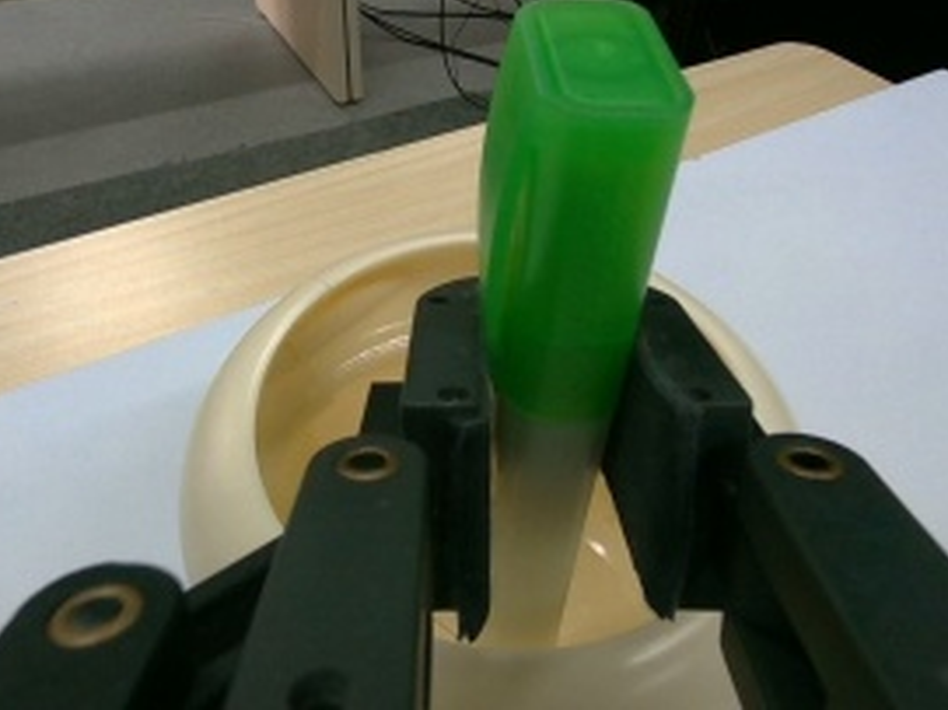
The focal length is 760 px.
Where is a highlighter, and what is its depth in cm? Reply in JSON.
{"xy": [596, 99], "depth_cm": 7.1}
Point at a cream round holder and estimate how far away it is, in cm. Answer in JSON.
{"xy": [323, 348], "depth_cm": 14.6}
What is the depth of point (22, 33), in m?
2.004
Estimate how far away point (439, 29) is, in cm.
215.8
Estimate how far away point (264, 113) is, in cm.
178.3
